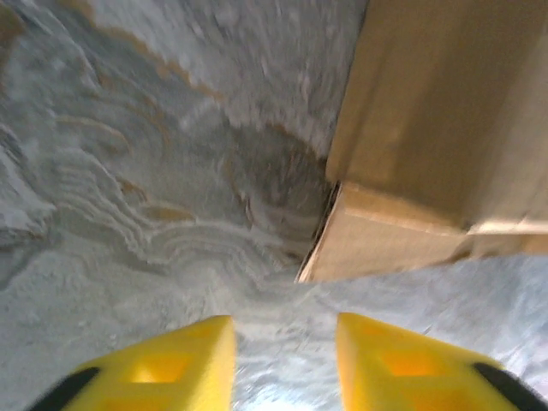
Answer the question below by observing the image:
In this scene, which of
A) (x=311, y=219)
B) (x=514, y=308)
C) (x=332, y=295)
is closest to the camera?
(x=311, y=219)

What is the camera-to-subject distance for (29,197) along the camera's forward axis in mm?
75

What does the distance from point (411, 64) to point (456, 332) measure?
0.268 meters

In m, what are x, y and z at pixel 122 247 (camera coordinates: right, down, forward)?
(-0.042, 0.011, 0.091)

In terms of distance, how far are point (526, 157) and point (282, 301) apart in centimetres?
9.7

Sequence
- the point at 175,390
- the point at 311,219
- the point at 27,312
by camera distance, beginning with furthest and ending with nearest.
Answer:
the point at 311,219 → the point at 27,312 → the point at 175,390

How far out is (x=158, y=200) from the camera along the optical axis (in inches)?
3.66

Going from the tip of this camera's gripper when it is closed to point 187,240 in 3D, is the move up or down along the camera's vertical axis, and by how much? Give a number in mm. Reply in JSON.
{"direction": "up", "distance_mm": 25}

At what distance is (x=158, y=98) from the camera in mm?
85

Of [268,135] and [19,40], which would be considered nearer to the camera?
[19,40]

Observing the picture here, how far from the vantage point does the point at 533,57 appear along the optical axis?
0.081 metres

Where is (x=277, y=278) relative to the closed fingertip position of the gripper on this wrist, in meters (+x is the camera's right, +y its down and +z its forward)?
(-0.001, -0.007, 0.039)

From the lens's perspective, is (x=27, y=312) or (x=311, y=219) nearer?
(x=27, y=312)

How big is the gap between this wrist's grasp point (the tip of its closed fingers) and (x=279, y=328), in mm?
52

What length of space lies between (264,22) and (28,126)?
6.5 centimetres

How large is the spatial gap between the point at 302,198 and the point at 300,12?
0.061 metres

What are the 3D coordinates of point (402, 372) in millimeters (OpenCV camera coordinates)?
(27, 36, 72)

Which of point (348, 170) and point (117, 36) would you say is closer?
point (117, 36)

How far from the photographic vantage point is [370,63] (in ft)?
0.370

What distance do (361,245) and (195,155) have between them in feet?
0.310

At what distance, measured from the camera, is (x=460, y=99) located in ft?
0.297

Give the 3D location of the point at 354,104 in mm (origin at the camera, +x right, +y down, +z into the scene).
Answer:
(27, -36, 118)

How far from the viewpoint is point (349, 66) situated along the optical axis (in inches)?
4.68

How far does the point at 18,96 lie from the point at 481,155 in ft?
0.356

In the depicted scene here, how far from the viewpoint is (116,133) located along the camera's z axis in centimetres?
8.1

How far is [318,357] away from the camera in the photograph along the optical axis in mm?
169

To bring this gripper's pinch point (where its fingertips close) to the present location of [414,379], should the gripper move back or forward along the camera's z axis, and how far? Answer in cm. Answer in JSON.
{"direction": "back", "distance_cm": 3.4}
